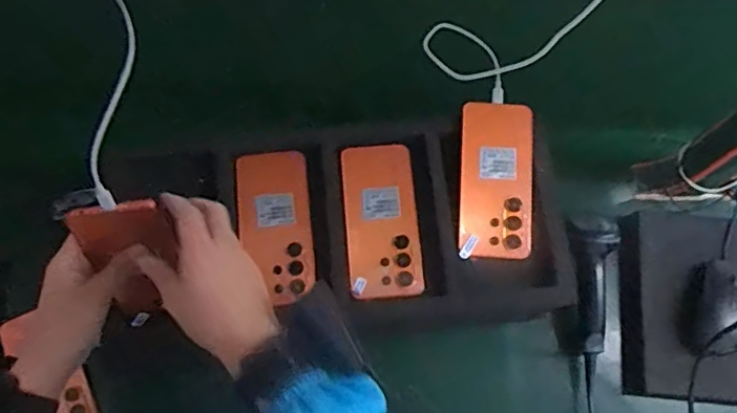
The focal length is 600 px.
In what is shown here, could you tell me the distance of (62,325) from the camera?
509 mm

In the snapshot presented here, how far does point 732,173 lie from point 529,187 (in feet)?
0.82

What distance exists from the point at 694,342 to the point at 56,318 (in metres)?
0.67

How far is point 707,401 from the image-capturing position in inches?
27.08

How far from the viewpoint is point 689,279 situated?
0.71m

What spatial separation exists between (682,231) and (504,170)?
25.7cm

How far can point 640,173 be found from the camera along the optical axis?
30.58 inches

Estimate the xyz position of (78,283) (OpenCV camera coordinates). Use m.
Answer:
(-0.252, 0.067, 0.520)

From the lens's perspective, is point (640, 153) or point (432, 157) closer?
point (432, 157)

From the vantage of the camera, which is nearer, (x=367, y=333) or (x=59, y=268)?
(x=59, y=268)

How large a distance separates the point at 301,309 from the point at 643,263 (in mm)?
474

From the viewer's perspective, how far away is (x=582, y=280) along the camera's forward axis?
68.4 cm

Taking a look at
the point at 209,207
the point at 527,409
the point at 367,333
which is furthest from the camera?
the point at 527,409

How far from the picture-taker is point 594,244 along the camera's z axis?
0.68 metres

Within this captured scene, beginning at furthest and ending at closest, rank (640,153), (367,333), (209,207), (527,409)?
1. (640,153)
2. (527,409)
3. (367,333)
4. (209,207)

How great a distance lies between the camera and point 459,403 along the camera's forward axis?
70.8 cm

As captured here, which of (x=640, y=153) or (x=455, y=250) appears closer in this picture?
(x=455, y=250)

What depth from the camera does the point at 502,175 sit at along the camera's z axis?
649 mm

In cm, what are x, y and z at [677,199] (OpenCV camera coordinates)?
(39.2, -0.9, 76.0)

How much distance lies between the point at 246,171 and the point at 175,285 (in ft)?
0.72

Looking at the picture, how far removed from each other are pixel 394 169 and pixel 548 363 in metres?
0.30

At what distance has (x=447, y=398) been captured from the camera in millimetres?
709

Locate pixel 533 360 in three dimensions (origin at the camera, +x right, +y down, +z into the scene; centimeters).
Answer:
(19.7, 18.3, 71.3)
